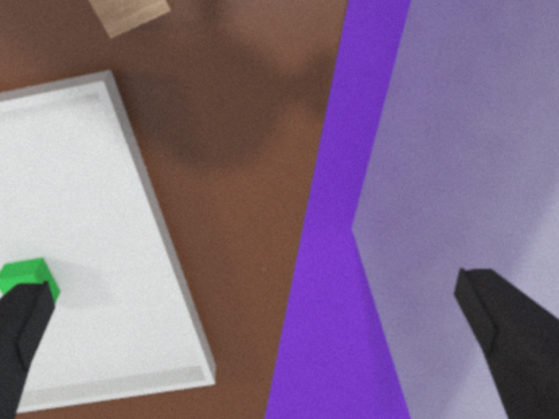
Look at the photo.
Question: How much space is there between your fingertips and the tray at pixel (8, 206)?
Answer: 34 cm

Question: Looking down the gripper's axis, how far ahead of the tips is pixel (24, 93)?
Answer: 24 cm

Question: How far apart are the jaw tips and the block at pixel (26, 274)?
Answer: 34 cm

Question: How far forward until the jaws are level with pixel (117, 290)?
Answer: 25 cm

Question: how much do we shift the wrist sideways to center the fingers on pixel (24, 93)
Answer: 15 cm to the left

